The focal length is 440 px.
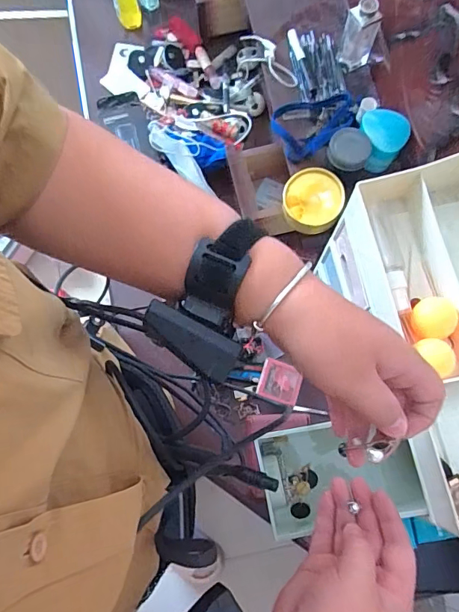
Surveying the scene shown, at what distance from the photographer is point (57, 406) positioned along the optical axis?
22.1 cm

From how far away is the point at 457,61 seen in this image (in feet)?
1.668

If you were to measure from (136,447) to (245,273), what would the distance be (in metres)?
0.155

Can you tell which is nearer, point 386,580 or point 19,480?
point 19,480

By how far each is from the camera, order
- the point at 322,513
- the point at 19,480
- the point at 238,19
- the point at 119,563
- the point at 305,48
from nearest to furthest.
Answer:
the point at 19,480 < the point at 119,563 < the point at 322,513 < the point at 305,48 < the point at 238,19

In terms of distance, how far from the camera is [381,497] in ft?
1.157

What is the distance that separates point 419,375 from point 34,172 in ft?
0.910

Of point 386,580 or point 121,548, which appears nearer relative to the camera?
point 121,548

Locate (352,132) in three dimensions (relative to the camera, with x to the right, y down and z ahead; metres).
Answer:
(0.166, -0.233, 0.611)

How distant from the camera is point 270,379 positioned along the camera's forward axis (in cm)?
65.9

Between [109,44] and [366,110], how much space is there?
544 millimetres

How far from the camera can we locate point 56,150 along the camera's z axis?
0.283 meters

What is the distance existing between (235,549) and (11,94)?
0.677 metres

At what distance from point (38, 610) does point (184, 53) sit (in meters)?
0.884

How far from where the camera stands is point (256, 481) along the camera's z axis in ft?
0.975

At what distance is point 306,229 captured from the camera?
2.060 ft

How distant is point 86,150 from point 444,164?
324 millimetres

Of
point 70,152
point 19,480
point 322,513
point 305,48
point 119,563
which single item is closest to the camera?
point 19,480

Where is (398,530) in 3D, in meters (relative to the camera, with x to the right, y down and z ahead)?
(0.133, 0.177, 0.335)

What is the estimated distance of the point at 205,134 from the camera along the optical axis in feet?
2.464

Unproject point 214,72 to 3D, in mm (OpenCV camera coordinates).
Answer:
(-27, -420, 822)

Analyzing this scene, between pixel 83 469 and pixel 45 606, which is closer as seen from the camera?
pixel 45 606

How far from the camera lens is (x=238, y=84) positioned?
812mm
